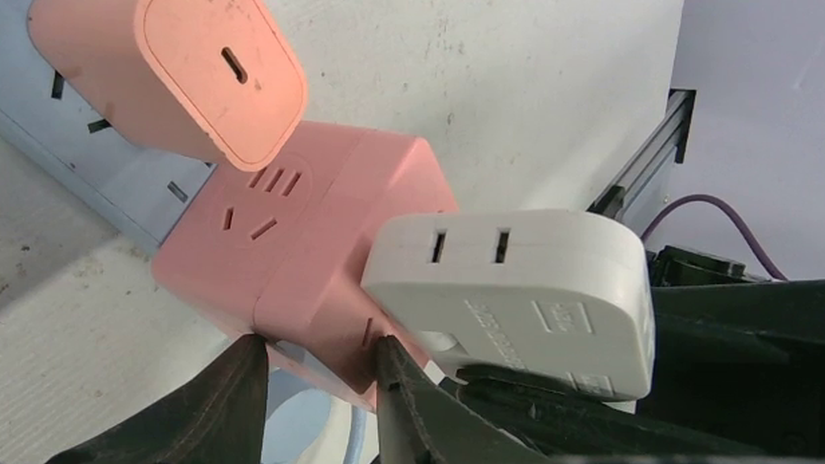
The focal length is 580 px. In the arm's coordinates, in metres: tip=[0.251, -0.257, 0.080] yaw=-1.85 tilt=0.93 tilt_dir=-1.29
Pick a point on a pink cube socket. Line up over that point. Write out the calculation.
Pink cube socket: pixel (323, 258)
Spot straight below the gripper: (318, 343)
Offset right in the picture ≈ -0.004 m
Offset up in the picture ≈ 0.027 m
Picture right, in the arm's axes = (cos(yaw), sin(yaw)) = (cos(-1.85), sin(-1.85)) = (-0.276, -0.961)
Picture up, in the arm's axes = (-sin(yaw), cos(yaw)) = (0.961, -0.276)
Move = offset right · picture right + offset up · picture up = -0.004 · (-0.276, -0.961) + 0.027 · (0.961, -0.276) = (0.027, -0.004) m
New position = tip + move = (0.251, -0.257) + (0.027, -0.004) = (0.278, -0.261) m
Length of the move = √(0.027² + (-0.004)²) = 0.027 m
Lined up before the move (within 0.02 m)? 0.027 ≥ 0.02, so no
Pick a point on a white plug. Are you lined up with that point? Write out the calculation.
White plug: pixel (512, 301)
Spot straight below the gripper: (318, 343)
Offset right in the picture ≈ 0.010 m
Offset up in the picture ≈ 0.025 m
Picture right, in the arm's axes = (cos(yaw), sin(yaw)) = (cos(-1.85), sin(-1.85)) = (-0.276, -0.961)
Picture up, in the arm's axes = (-sin(yaw), cos(yaw)) = (0.961, -0.276)
Move = offset right · picture right + offset up · picture up = 0.010 · (-0.276, -0.961) + 0.025 · (0.961, -0.276) = (0.021, -0.017) m
New position = tip + move = (0.251, -0.257) + (0.021, -0.017) = (0.272, -0.274) m
Length of the move = √(0.021² + (-0.017)²) = 0.027 m
Lined up (within 0.02 m)? 0.027 ≥ 0.02, so no
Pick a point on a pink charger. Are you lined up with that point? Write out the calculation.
Pink charger: pixel (177, 50)
Spot straight below the gripper: (318, 343)
Offset right in the picture ≈ -0.029 m
Offset up in the picture ≈ 0.072 m
Picture right, in the arm's axes = (cos(yaw), sin(yaw)) = (cos(-1.85), sin(-1.85)) = (-0.276, -0.961)
Picture up, in the arm's axes = (-sin(yaw), cos(yaw)) = (0.961, -0.276)
Move = offset right · picture right + offset up · picture up = -0.029 · (-0.276, -0.961) + 0.072 · (0.961, -0.276) = (0.077, 0.008) m
New position = tip + move = (0.251, -0.257) + (0.077, 0.008) = (0.328, -0.249) m
Length of the move = √(0.077² + 0.008²) = 0.077 m
Lined up (within 0.02 m)? 0.077 ≥ 0.02, so no
